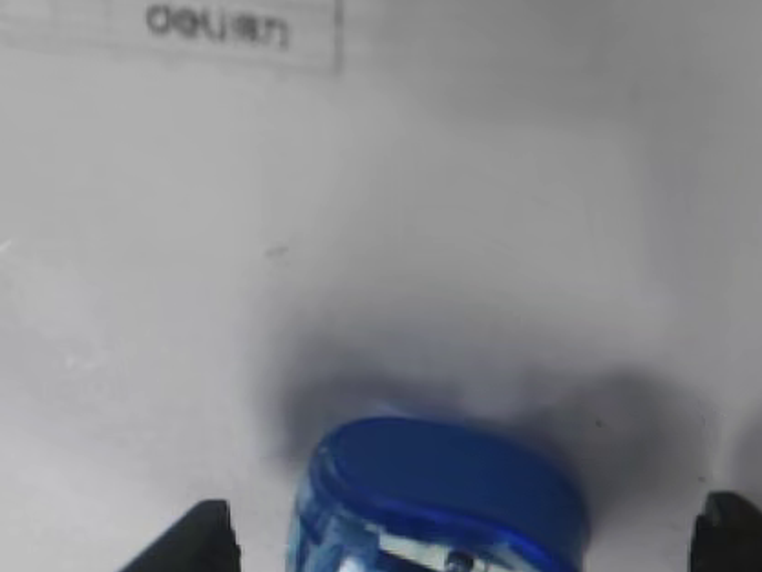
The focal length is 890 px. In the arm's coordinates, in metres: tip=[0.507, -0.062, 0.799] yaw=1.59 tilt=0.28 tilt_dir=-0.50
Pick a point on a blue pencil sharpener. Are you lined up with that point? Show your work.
Blue pencil sharpener: pixel (435, 563)
Where the gripper would land: (459, 521)
Offset right in the image ≈ -0.001 m
Offset up in the image ≈ 0.003 m
Image right, in the arm's axes = (cos(yaw), sin(yaw)) = (cos(1.59), sin(1.59)) = (-0.019, 1.000)
Image up, in the arm's axes = (-sin(yaw), cos(yaw)) = (-1.000, -0.019)
Move = offset right * image right + offset up * image up = -0.001 * (-0.019, 1.000) + 0.003 * (-1.000, -0.019) = (-0.003, -0.001) m
Goal = tip + move = (0.507, -0.062) + (-0.003, -0.001) = (0.504, -0.063) m
Distance to move = sqrt((-0.003)^2 + (-0.001)^2) = 0.003 m
Lined up (within 0.02 m)? 0.003 < 0.02, so yes
